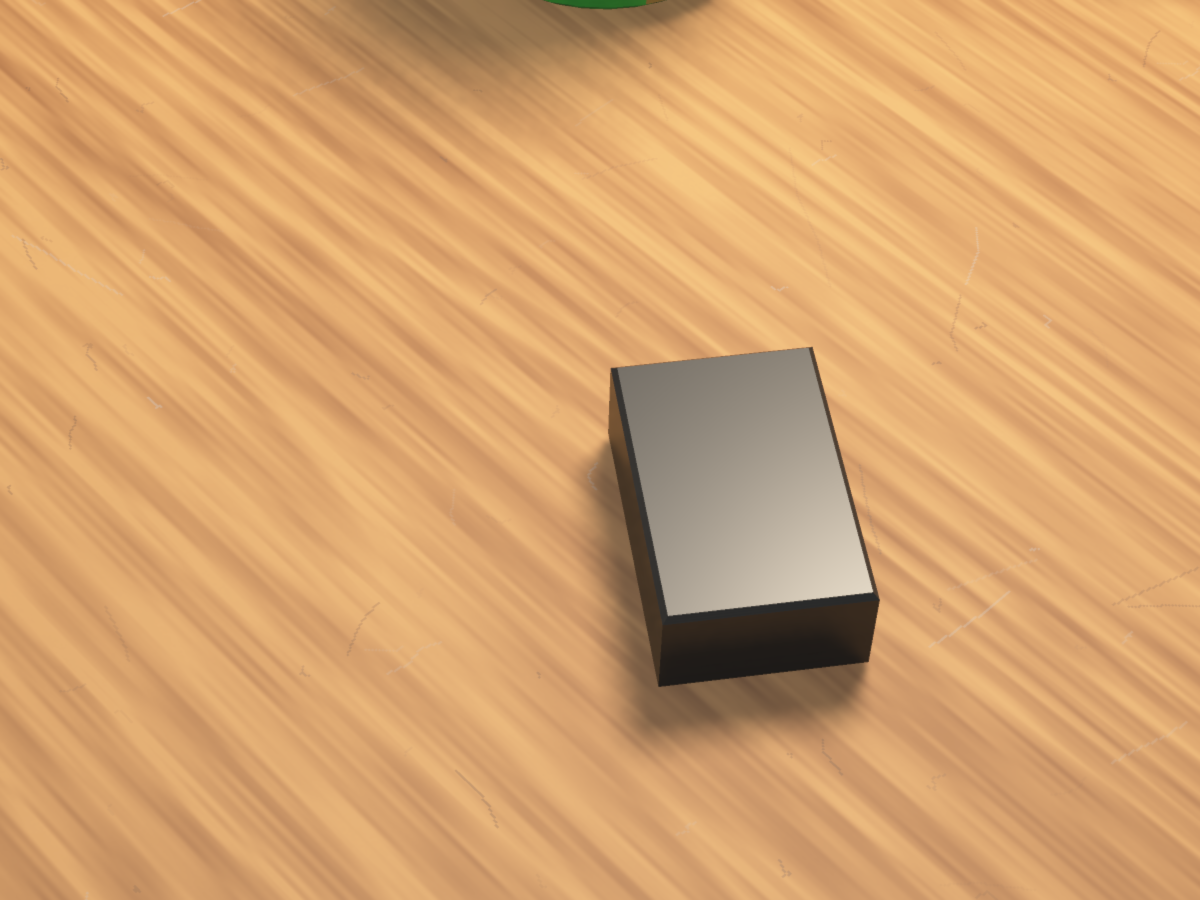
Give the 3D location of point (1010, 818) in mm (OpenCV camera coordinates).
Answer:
(72, 64, 456)

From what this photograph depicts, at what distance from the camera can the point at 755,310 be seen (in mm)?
528

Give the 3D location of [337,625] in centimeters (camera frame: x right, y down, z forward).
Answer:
(-4.8, 3.2, 47.8)

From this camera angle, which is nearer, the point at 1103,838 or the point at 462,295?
the point at 1103,838

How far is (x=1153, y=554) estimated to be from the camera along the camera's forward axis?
0.492 meters

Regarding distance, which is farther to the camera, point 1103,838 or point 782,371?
point 782,371

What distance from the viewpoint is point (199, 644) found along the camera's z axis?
0.475 m

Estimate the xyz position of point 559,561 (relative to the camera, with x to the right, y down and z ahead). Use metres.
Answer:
(-0.008, 0.021, 0.488)

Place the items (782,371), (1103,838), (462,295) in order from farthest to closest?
(462,295) → (782,371) → (1103,838)

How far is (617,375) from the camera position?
48.8 centimetres

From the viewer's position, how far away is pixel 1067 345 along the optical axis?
52.4 centimetres

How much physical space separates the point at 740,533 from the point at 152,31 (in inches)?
7.71

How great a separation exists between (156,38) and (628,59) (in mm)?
104

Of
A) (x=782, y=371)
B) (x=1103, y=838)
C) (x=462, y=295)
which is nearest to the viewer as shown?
(x=1103, y=838)

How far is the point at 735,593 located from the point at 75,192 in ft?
0.580

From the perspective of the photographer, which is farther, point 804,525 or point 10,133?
point 10,133

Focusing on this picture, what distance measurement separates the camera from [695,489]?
472 millimetres

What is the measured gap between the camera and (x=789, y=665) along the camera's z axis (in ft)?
1.546

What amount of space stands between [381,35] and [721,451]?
0.496 feet

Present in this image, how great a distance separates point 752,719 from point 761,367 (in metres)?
0.067

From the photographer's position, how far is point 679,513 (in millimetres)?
468

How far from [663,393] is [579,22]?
0.127m

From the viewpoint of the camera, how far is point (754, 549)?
46.4 cm
